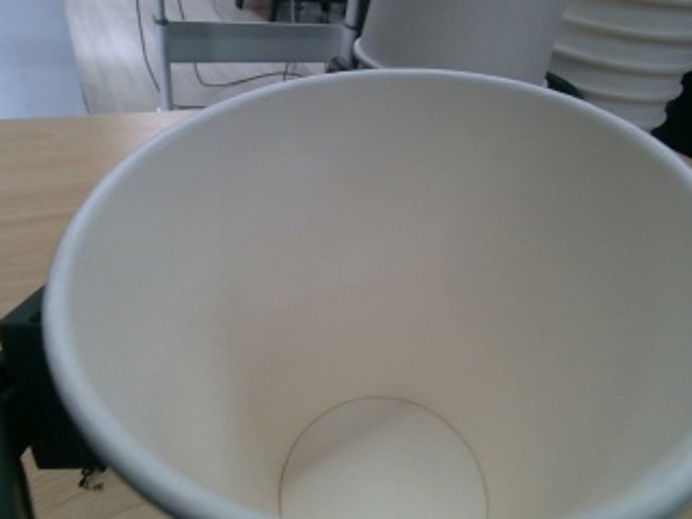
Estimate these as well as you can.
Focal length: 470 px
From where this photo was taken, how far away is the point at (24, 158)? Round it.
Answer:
34 centimetres.
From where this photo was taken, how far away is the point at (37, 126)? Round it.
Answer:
39 centimetres.
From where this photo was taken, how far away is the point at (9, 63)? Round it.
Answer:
138 centimetres.
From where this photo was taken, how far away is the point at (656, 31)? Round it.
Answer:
21 centimetres.
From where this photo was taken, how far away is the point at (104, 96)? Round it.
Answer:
192 centimetres.
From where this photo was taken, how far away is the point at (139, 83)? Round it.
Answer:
207 centimetres.
